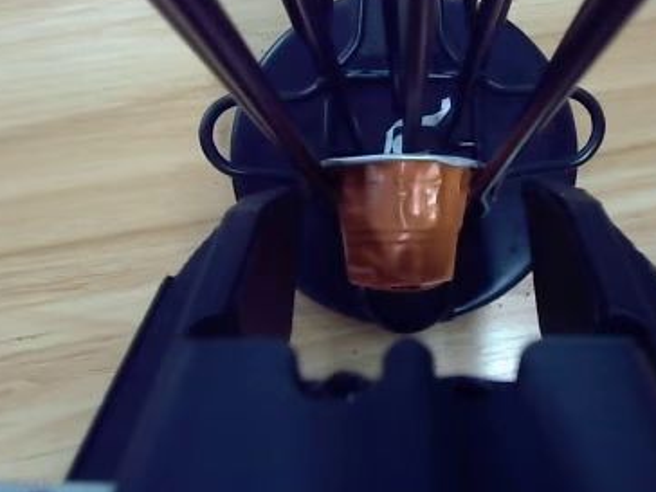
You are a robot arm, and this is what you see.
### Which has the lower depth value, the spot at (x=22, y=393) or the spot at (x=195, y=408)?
It's the spot at (x=195, y=408).

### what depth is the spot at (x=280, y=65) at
17.1 centimetres from the camera.

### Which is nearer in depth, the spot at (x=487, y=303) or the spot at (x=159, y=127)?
The spot at (x=487, y=303) is the nearer one.

